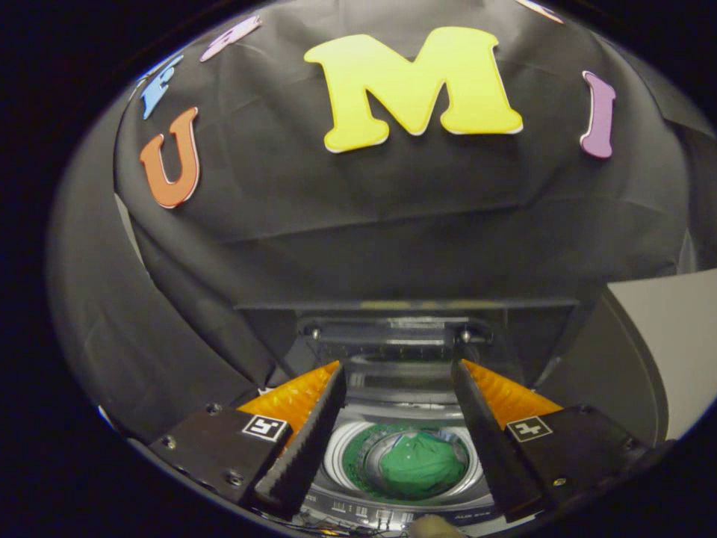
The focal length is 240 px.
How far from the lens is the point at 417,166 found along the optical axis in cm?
38.8

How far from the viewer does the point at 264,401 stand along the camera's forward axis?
9.5 centimetres

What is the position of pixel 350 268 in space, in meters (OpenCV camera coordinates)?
(-0.019, -0.001, 0.565)

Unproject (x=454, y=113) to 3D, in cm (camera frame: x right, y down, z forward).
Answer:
(14.6, -30.9, 30.4)

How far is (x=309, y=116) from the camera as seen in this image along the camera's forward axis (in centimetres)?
35.3

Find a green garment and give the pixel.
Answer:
(421,464)

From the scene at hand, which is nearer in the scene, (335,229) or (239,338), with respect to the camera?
(335,229)

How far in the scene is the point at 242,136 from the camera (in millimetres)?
387

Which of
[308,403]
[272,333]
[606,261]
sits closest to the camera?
[308,403]

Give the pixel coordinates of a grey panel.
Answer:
(675, 343)

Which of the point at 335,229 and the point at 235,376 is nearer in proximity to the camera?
the point at 335,229

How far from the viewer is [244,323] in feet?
2.653

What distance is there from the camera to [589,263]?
435 millimetres

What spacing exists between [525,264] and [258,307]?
0.775 m

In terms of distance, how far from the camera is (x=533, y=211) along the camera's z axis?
0.394 metres

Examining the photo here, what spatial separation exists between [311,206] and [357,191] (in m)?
0.102

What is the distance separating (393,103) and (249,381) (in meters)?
1.232

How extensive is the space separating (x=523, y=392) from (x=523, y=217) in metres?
0.464

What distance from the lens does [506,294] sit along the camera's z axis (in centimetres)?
55.0

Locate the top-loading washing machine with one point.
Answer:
[399,501]
